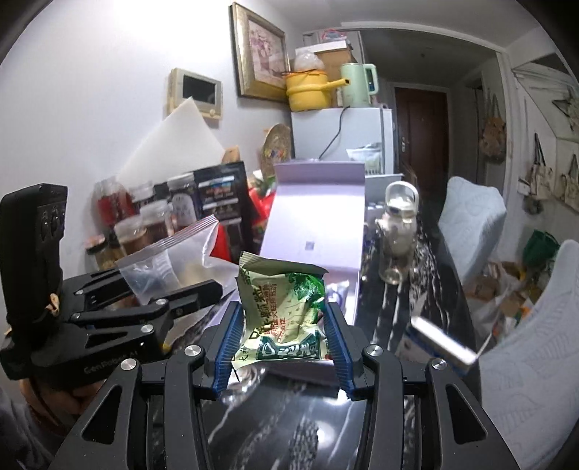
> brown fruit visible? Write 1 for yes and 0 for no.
0
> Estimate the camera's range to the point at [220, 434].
It's roughly 7.8 in from the lens.
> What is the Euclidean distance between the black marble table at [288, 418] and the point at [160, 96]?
Around 30.9 in.
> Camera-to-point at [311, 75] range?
It's 34.8 in away.
